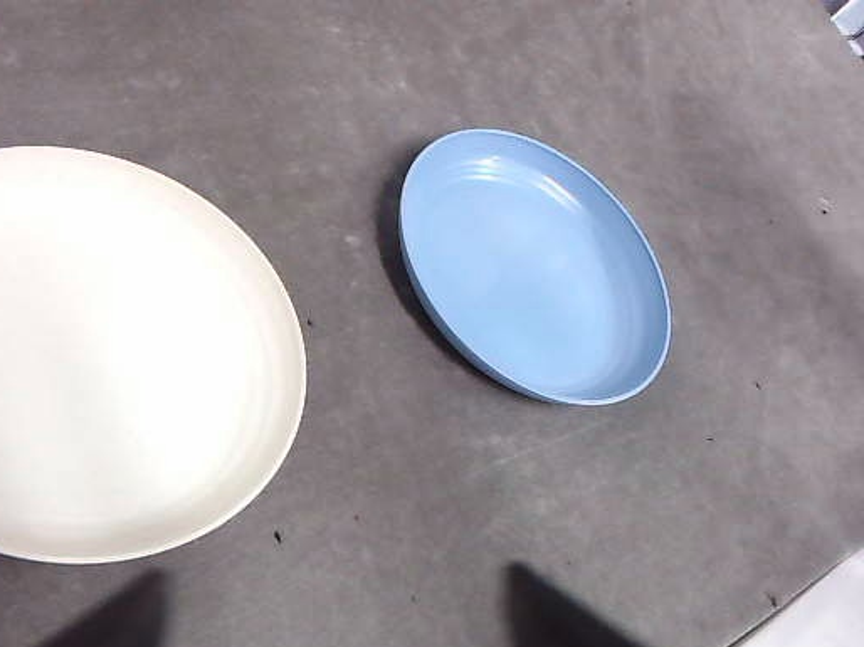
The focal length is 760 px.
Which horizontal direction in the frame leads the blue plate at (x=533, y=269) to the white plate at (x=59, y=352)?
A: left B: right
A
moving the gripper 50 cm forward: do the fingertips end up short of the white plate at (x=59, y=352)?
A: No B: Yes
A
